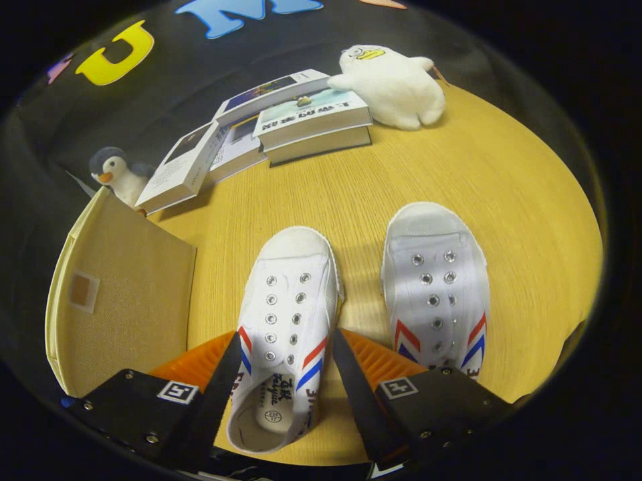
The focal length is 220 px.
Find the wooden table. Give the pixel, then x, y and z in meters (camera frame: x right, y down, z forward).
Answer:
[453,174], at (0.166, -0.093, 0.223)

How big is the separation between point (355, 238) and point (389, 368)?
0.509 feet

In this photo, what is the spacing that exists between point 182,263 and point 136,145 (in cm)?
72.4

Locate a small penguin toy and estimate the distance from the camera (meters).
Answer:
(114, 174), 0.299 meters

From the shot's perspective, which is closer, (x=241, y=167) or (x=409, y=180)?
(x=409, y=180)

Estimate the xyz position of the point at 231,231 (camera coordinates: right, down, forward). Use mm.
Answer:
(-124, -15, 289)

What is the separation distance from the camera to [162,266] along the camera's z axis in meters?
0.217

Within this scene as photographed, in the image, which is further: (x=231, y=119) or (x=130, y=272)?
(x=231, y=119)

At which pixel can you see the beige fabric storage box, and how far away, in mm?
(131, 301), 156 mm

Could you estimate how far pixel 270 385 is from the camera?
0.417 feet

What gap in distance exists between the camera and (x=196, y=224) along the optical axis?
0.330 meters

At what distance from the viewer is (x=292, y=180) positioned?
0.298 meters

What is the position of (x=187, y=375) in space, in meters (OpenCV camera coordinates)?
(-0.060, 0.074, 0.070)

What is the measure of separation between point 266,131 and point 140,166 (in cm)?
34.2

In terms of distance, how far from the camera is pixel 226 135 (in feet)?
1.369

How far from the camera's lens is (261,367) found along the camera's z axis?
0.445 ft

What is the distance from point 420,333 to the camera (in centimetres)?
12.4

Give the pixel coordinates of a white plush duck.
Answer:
(392, 83)

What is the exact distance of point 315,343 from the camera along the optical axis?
137mm

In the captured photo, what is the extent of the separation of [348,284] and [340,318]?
0.123 ft
